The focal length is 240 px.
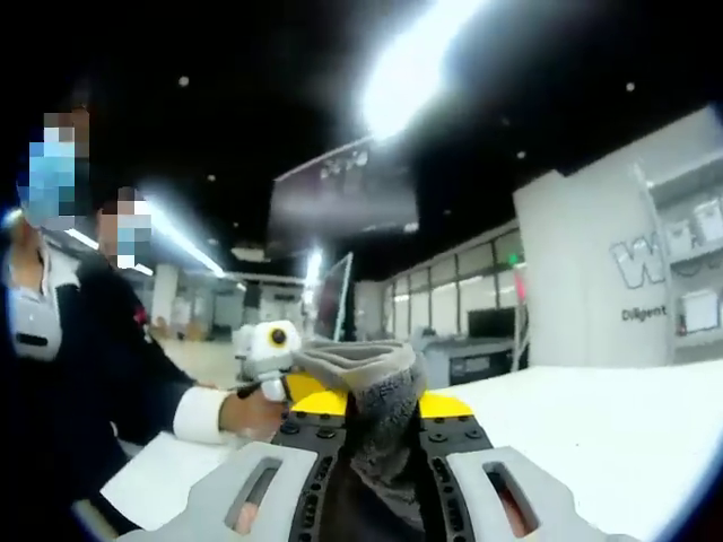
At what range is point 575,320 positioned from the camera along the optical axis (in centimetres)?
178.6

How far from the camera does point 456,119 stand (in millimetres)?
1725

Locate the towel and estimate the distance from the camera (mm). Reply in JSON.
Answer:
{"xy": [379, 395], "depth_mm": 92}

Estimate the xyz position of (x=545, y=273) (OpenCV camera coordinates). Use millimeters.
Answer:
(1838, -76, 2153)

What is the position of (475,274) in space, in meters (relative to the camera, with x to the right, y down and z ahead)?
(1.774, -0.105, 4.077)

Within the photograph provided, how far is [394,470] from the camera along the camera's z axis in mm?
86

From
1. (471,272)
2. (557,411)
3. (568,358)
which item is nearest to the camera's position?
(557,411)

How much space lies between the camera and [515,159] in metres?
2.066

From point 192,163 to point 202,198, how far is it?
0.745m

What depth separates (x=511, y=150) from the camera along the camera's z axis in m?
1.957

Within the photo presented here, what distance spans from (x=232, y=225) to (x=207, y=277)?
1677 millimetres

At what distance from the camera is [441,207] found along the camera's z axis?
10.479 feet

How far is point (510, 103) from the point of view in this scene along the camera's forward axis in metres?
1.407

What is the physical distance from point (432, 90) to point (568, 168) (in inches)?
71.28

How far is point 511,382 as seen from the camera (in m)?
0.639

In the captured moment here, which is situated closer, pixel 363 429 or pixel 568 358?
pixel 363 429

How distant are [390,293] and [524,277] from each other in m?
4.196

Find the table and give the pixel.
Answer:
(610, 428)

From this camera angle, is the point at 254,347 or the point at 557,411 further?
the point at 557,411
